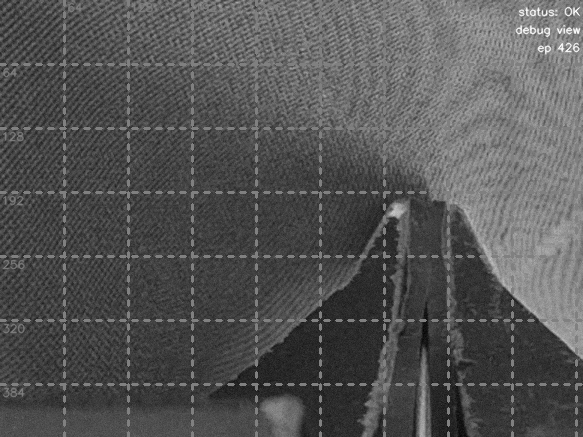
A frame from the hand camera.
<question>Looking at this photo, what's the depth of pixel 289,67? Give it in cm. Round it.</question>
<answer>13</answer>
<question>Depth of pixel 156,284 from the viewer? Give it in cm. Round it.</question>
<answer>14</answer>
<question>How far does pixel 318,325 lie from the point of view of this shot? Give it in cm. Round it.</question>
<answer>10</answer>
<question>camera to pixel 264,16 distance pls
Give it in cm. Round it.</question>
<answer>12</answer>
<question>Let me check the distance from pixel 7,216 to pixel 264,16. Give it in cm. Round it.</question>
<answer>4</answer>
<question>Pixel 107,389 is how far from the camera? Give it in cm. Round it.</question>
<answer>14</answer>
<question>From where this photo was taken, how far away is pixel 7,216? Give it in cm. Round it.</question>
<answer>12</answer>
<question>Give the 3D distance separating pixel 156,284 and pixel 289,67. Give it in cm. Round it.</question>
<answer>3</answer>
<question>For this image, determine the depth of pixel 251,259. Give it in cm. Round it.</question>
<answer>14</answer>
